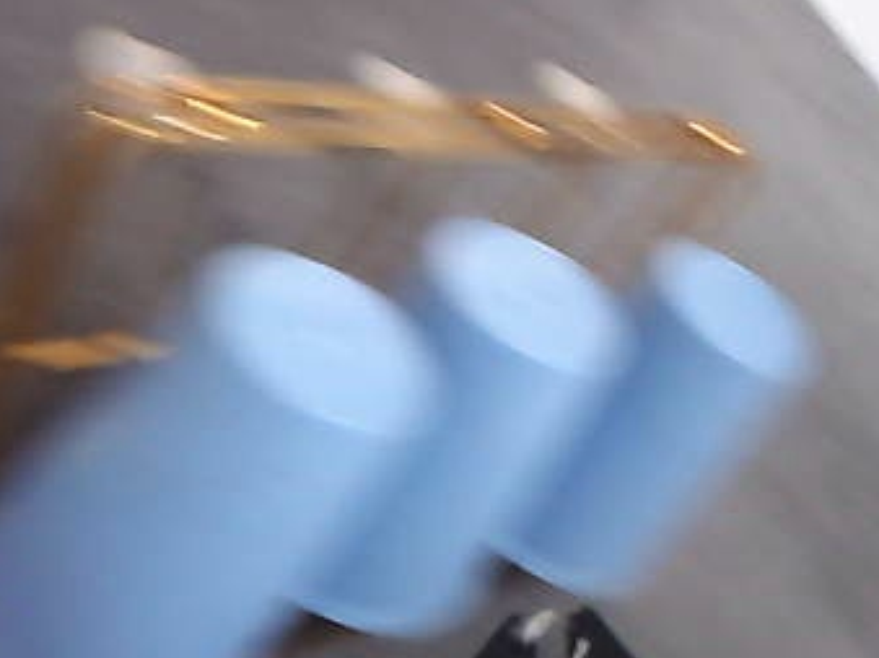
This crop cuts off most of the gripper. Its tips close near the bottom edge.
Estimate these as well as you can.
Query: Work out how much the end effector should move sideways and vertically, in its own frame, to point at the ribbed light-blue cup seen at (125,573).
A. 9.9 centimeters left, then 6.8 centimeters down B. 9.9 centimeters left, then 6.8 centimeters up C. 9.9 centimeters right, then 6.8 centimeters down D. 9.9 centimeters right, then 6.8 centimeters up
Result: A. 9.9 centimeters left, then 6.8 centimeters down
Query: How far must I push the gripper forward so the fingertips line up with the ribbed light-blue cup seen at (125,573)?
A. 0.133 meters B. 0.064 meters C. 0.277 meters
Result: A. 0.133 meters
